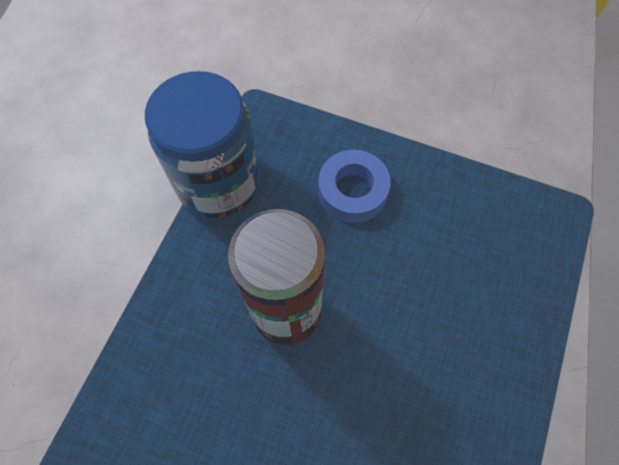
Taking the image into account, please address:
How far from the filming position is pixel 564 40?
0.512 metres

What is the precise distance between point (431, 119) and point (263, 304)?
10.70 inches

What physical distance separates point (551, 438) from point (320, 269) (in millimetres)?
226

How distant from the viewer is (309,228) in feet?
0.949

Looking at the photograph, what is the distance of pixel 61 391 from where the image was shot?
1.265 feet

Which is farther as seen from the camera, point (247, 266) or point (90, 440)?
point (90, 440)

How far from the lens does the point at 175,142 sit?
0.347 m

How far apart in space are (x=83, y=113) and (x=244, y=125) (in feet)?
0.660

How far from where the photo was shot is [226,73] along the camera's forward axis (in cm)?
49.9

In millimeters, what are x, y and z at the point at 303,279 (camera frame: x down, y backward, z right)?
(25, -278, -3)

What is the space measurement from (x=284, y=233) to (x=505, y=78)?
0.321m

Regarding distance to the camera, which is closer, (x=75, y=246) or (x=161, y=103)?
(x=161, y=103)

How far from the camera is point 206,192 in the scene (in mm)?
392

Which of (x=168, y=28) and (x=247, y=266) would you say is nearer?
(x=247, y=266)

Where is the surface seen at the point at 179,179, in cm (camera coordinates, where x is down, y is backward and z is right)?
(-3.8, -38.1, -9.4)

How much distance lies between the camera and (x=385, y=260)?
42.4 cm

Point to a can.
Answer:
[280,273]

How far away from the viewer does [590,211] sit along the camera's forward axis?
0.440 meters
